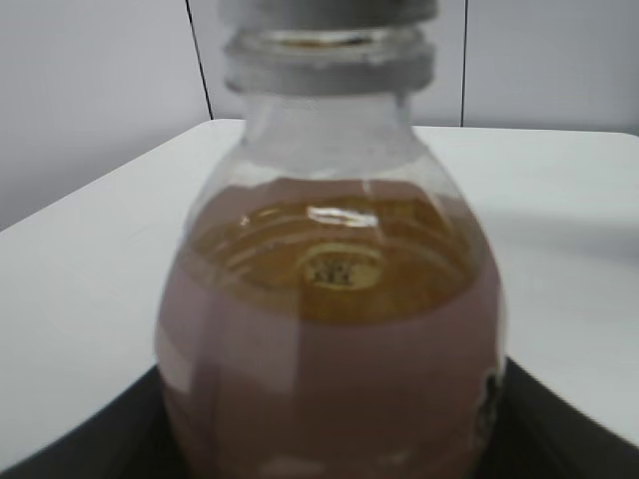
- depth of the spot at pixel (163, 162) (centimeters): 60
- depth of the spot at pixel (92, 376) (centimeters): 30
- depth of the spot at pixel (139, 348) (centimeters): 32
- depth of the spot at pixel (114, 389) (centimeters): 29
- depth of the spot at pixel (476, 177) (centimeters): 48
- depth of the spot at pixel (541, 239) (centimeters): 37
